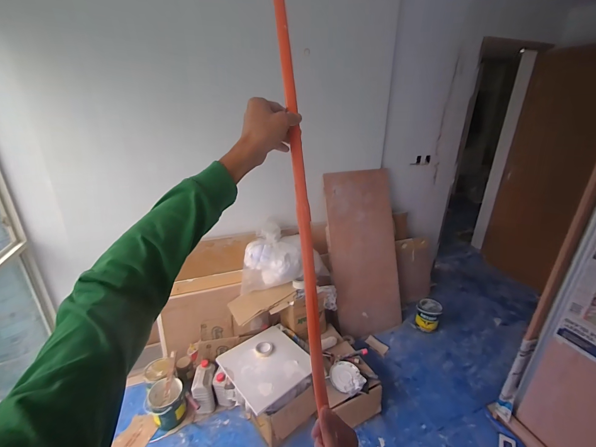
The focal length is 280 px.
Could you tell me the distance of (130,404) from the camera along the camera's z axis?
164.1 centimetres

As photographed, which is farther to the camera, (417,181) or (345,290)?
(417,181)

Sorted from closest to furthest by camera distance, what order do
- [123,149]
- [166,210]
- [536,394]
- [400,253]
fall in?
[166,210] → [536,394] → [123,149] → [400,253]

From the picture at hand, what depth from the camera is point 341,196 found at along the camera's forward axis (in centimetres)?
206.8

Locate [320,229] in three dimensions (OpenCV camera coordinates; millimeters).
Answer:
(169, 42, 2124)

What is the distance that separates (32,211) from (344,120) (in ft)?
6.43

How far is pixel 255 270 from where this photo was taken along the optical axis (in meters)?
1.90

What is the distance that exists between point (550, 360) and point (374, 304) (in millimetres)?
1054

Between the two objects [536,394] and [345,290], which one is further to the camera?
[345,290]

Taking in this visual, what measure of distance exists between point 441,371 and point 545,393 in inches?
22.09

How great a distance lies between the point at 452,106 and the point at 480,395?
6.788 ft

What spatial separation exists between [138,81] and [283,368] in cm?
173.6

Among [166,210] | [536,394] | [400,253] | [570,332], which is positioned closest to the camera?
[166,210]

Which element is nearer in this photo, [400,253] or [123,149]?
[123,149]

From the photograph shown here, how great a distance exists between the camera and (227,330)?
1.94 meters

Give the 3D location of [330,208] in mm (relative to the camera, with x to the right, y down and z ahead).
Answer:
(235, -107, 2053)

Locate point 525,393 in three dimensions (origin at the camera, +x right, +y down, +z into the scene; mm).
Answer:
(1156, 862, 1438)

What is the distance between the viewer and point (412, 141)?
2.40 m

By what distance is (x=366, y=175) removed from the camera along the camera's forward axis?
2110mm

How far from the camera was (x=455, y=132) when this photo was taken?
2.36 metres

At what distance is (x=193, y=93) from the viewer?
167.4 centimetres

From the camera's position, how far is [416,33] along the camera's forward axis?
2.04 meters

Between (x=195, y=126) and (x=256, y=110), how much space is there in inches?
60.57
